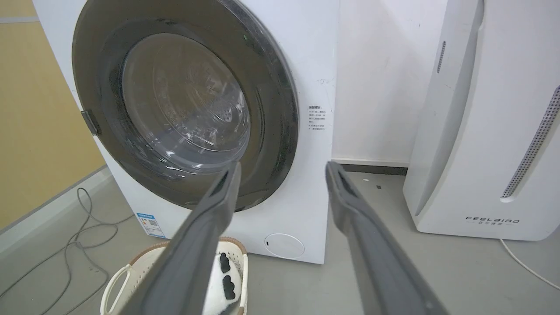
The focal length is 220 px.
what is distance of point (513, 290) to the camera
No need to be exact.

52 centimeters

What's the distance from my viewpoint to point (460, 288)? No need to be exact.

55 centimeters

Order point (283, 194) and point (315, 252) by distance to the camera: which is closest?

point (283, 194)

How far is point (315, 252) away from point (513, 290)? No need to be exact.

53 centimeters

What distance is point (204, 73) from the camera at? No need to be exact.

43 centimeters

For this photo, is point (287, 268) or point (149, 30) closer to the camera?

point (149, 30)

